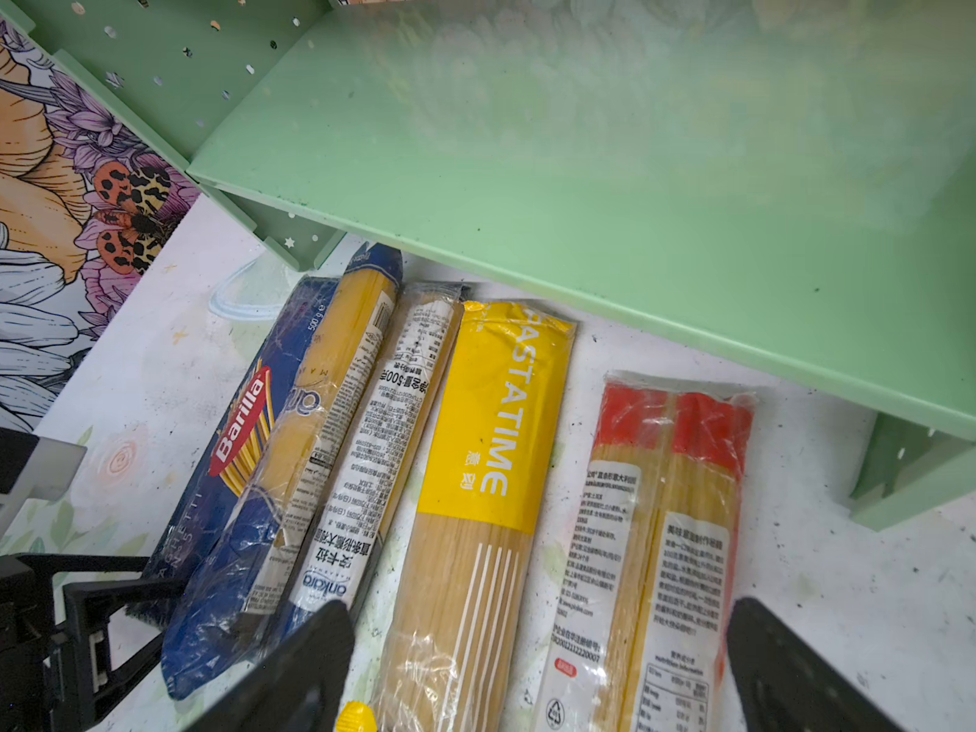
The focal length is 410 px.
Find the depth of the yellow bag near (x=498, y=444).
25.1 centimeters.
Find the depth of the red-ended bag near (x=663, y=507).
20.9 centimeters.
Looking at the image, is the red-ended bag near (x=663, y=507) situated on the gripper's left or right?
Right.
How much left-right adjustment before the fingers are lined up with the yellow bag near (x=498, y=444)?
2.3 centimeters left.
